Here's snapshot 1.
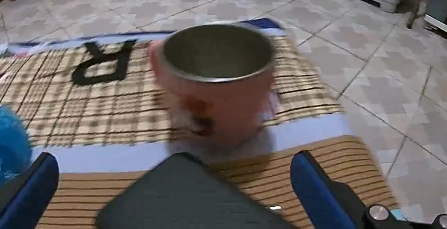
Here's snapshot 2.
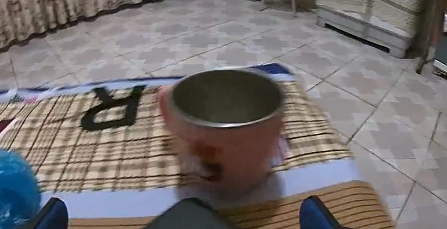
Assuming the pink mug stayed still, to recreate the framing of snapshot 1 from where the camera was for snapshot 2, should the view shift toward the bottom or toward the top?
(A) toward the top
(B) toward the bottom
(B)
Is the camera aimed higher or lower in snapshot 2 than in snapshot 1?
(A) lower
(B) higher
(B)
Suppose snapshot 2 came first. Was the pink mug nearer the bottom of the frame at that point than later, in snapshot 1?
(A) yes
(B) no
(A)
